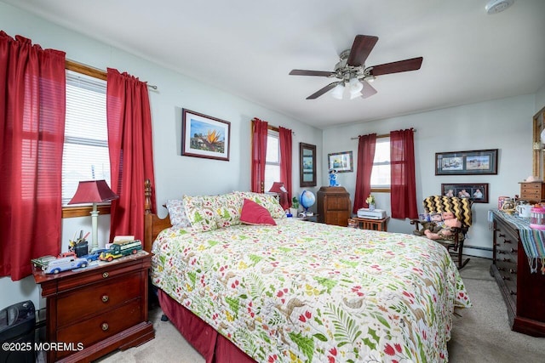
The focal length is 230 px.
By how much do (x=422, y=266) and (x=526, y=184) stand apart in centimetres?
277

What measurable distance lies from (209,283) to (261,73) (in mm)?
2376

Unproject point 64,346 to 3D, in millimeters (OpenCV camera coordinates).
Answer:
(-1342, 1065, 1451)

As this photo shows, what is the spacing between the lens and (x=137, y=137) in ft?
7.43

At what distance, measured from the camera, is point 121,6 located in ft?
5.61

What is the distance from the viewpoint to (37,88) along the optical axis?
5.67 ft

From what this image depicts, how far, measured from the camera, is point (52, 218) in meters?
1.79

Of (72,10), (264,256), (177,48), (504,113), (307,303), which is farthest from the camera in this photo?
(504,113)

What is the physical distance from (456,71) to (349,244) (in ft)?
8.31

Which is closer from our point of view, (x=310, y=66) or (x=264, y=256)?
(x=264, y=256)

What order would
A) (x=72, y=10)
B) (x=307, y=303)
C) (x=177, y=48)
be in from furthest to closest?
(x=177, y=48) > (x=72, y=10) > (x=307, y=303)

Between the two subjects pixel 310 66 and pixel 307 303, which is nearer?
pixel 307 303

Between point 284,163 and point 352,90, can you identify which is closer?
point 352,90

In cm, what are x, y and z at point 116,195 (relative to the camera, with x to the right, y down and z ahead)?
(-137, 12, 197)

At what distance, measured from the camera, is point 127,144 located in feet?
7.16

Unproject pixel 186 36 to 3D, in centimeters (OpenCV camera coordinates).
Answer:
(-79, -134, 207)

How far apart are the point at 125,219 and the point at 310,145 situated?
12.6 feet

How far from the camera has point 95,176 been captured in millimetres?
2100

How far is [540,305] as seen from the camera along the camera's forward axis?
1.84 metres

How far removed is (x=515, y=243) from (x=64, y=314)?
11.6 ft

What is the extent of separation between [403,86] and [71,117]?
149 inches

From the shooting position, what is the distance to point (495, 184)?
3.61 meters

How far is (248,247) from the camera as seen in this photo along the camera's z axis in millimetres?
1682
